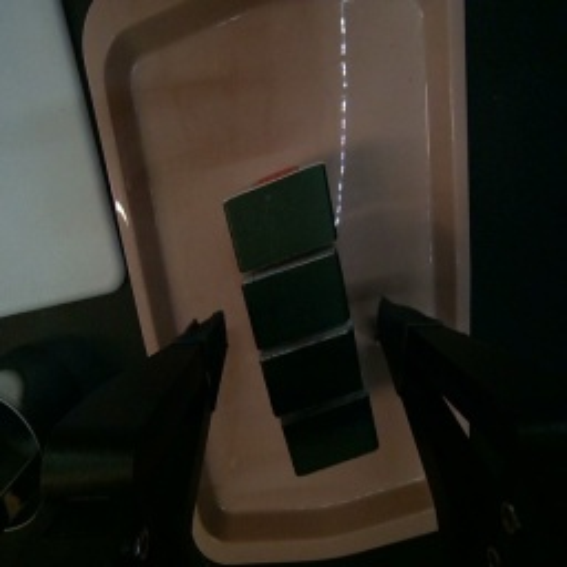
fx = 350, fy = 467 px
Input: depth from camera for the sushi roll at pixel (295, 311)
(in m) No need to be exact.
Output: About 0.13 m.
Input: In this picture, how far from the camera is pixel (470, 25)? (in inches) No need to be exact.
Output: About 6 in.
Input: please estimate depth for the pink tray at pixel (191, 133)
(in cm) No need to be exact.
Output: About 16 cm.
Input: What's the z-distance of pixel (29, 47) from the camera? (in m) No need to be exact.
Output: About 0.15 m.
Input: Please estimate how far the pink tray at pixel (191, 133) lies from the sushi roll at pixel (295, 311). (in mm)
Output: About 82 mm.
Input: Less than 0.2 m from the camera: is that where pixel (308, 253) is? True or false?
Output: True.
